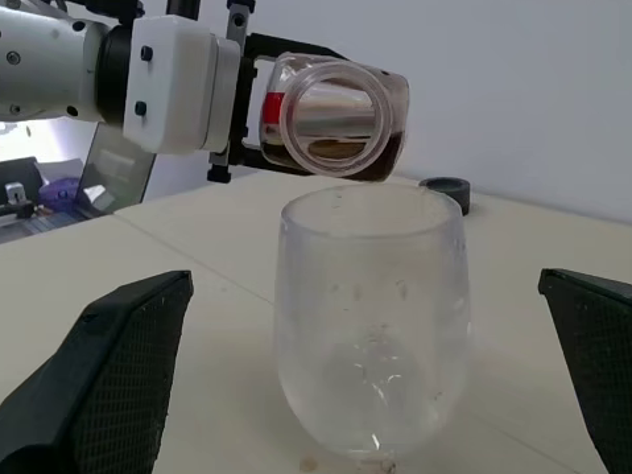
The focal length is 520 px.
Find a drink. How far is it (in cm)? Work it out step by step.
Position in the image: (334, 164)
Edges: (264, 101), (405, 131)
Size in pixels = √((405 - 264)² + (131 - 101)²) = 144 px
Physical size ≈ 5.3 cm
Distance = focal length × physical size / size in pixels = 520 × 5.3 / 144 = 19.1 cm
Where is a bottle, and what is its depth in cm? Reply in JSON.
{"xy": [337, 118], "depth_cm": 18.7}
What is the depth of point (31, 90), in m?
0.228
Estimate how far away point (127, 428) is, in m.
0.070
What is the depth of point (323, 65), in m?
0.184
